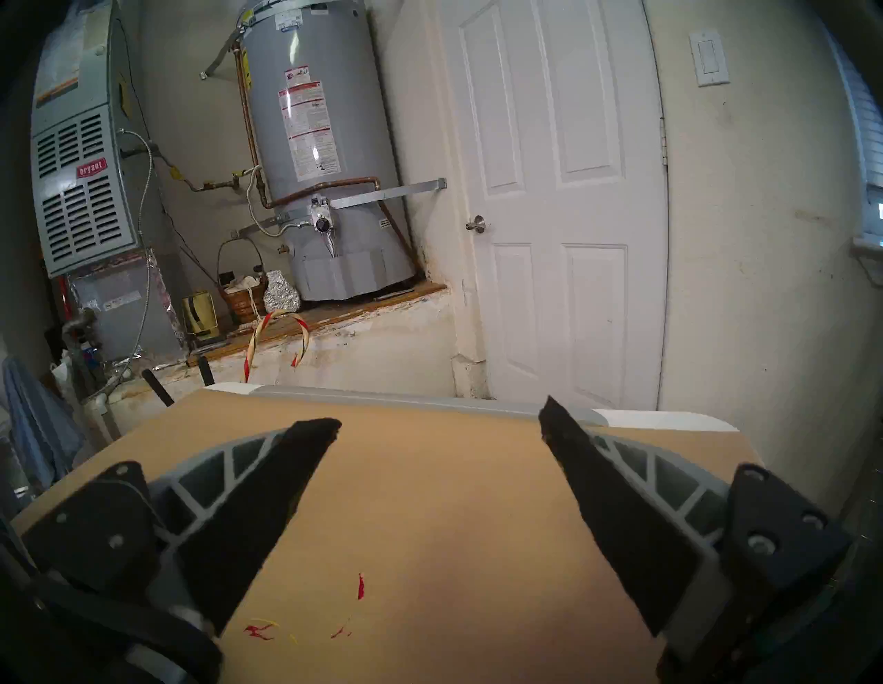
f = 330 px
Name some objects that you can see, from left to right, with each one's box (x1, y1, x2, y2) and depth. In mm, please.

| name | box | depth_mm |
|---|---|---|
| yellow container | [182, 291, 219, 339] | 1292 |
| brown wicker basket | [216, 237, 268, 324] | 1429 |
| gray water heater | [240, 0, 416, 300] | 1243 |
| crumpled foil object | [264, 270, 301, 312] | 1532 |
| white door | [437, 0, 667, 410] | 864 |
| white light switch | [690, 30, 730, 87] | 483 |

